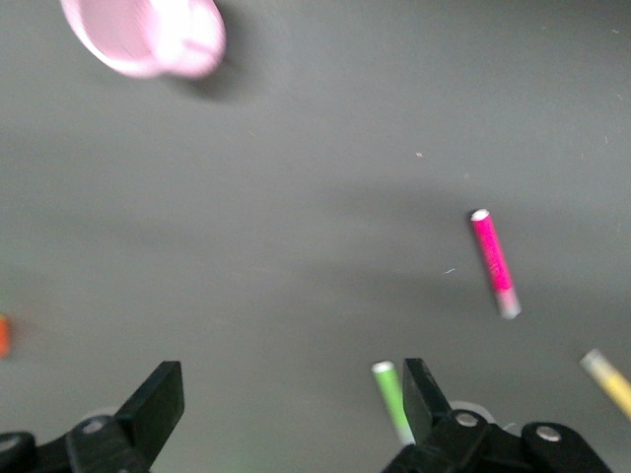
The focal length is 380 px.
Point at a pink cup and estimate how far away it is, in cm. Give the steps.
Position in the image: (145, 38)
Opposite edges: (80, 39), (225, 39)
Apparent size = 225 − 80 = 145 px
Actual size ≈ 12.4 cm
Distance = focal length × actual size ÷ apparent size = 380 × 12.4 ÷ 145 = 32.5 cm
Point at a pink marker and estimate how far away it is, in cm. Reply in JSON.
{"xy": [480, 219], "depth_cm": 39.9}
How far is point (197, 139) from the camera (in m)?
0.40
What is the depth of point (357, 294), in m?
0.45
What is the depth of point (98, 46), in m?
0.29
